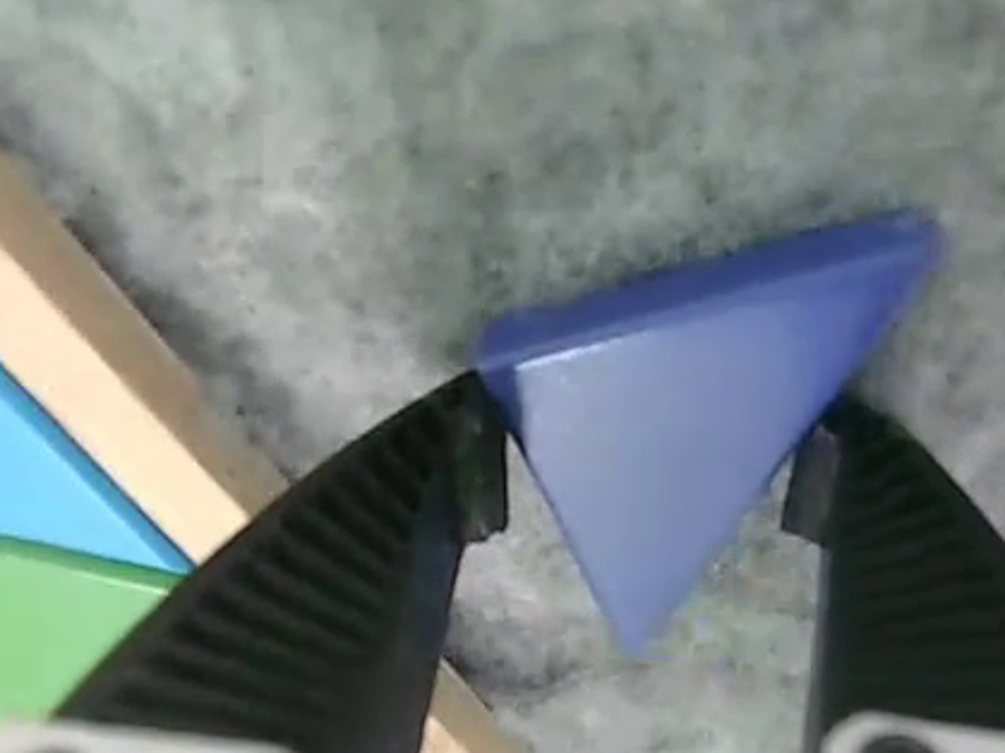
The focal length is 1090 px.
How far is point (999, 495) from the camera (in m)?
0.128
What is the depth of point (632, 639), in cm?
13.0
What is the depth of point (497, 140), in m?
0.106
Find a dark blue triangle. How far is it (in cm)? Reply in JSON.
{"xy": [687, 380], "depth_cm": 10.8}
